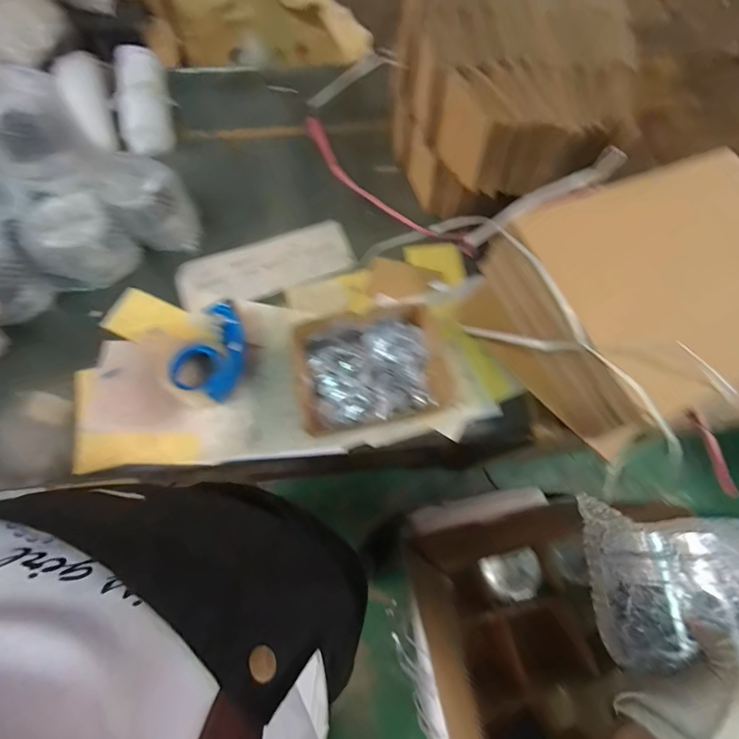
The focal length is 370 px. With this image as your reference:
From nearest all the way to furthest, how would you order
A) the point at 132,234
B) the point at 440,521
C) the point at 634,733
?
the point at 634,733 → the point at 132,234 → the point at 440,521

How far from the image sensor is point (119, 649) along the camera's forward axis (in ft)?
0.527

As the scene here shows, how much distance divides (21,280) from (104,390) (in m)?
0.201

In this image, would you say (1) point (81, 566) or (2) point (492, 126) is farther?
(2) point (492, 126)

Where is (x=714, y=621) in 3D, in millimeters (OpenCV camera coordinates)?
(282, 205, 299)

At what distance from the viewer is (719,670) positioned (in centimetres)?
26.3

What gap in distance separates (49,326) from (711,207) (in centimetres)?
116.4

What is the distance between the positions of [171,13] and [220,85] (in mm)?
499

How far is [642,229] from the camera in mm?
612

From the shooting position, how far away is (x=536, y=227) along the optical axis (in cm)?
65.1

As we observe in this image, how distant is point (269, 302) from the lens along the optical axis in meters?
0.628

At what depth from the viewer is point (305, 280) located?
2.094ft

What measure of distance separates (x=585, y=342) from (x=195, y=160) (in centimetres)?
76.2

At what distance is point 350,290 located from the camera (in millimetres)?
634

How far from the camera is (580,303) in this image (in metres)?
0.670

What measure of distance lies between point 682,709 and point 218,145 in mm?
980

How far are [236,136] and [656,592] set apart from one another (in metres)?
0.938

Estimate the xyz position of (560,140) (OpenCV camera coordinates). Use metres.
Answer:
(0.249, -0.299, 0.478)

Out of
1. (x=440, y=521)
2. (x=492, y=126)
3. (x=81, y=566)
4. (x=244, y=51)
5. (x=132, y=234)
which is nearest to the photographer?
(x=81, y=566)

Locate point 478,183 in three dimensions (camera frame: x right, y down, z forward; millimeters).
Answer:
(157, -267, 526)

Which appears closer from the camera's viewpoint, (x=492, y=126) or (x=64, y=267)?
(x=492, y=126)

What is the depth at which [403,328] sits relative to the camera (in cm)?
56.4

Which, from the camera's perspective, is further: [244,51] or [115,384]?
[244,51]
